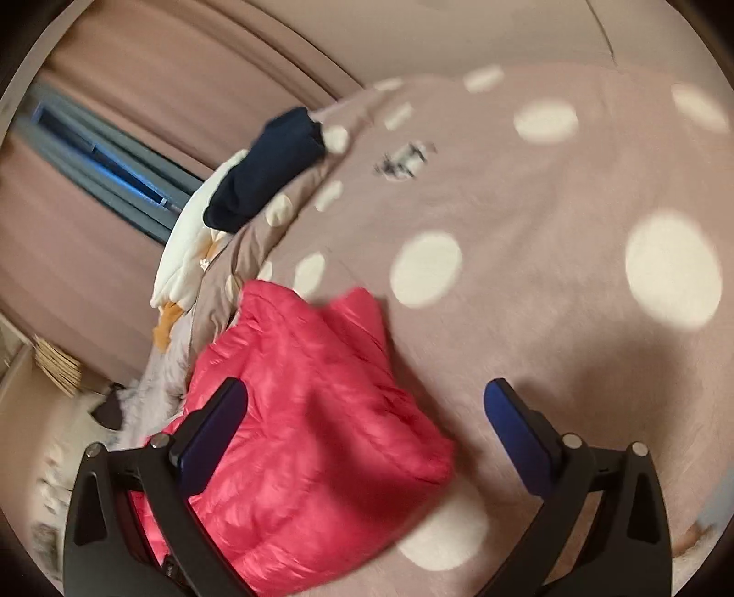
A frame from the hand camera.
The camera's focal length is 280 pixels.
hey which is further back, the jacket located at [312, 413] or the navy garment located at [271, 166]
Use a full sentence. Comparing the navy garment located at [271, 166] and the jacket located at [312, 413], the more distant object is the navy garment.
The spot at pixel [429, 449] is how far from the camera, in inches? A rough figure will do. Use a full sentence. The distance between the camera and the spot at pixel [429, 449] comes out to 5 inches.
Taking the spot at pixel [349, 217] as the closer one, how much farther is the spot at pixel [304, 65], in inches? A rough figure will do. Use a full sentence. Along the optical axis, the spot at pixel [304, 65] is offset behind the spot at pixel [349, 217] by 24 inches.
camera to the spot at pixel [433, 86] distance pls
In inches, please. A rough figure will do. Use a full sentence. From where the picture was taken, the spot at pixel [433, 86] is about 16 inches away.
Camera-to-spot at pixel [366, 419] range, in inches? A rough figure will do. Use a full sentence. From the viewpoint of this photo, the spot at pixel [366, 419] is 5 inches away.
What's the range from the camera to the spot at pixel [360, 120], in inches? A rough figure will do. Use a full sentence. The spot at pixel [360, 120] lies at roughly 20 inches from the camera.
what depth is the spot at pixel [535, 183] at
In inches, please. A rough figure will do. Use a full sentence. Relative to the camera, the spot at pixel [535, 183] sits at a depth of 7 inches.
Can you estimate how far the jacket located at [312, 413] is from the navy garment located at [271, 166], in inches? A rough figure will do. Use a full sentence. The direct distance between the navy garment located at [271, 166] and the jacket located at [312, 413] works out to 21 inches.
